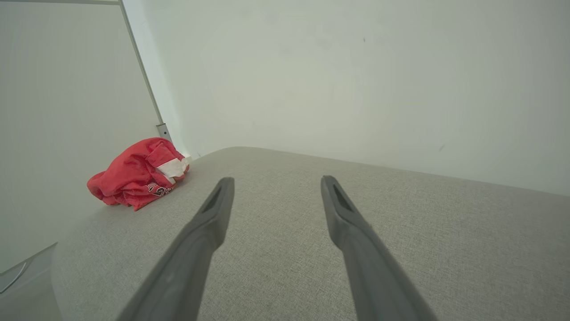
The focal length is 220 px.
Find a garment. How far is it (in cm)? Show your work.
Location: (135, 175)
Edges: (121, 153), (157, 198)
Size in the image = √((157 − 121)² + (198 − 153)²) = 58 px
True size ≈ 10.3 cm
Depth = focal length × true size ÷ size in the image = 220 × 10.3 ÷ 58 = 39.1 cm
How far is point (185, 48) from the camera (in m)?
0.871
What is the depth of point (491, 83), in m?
0.391
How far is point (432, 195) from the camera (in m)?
0.316
